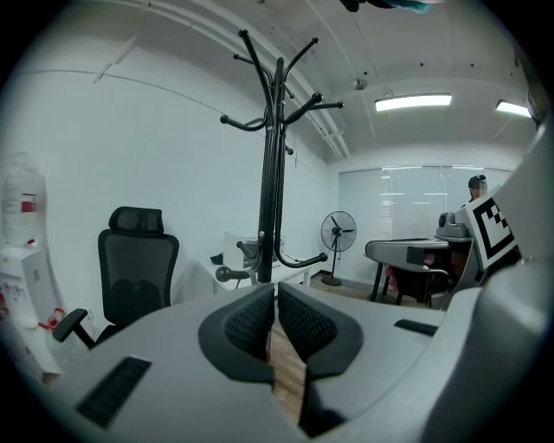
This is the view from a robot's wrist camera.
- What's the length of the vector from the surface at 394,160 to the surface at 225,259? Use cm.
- The distance is about 353.0 centimeters.
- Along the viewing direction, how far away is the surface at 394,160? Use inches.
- Roughly 83.6 inches.
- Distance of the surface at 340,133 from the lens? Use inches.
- It's 79.1 inches away.
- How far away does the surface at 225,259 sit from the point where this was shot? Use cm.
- It's about 96.3 centimeters away.
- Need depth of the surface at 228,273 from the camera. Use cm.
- 16.9 centimeters or so.
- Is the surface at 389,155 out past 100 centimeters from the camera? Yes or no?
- yes
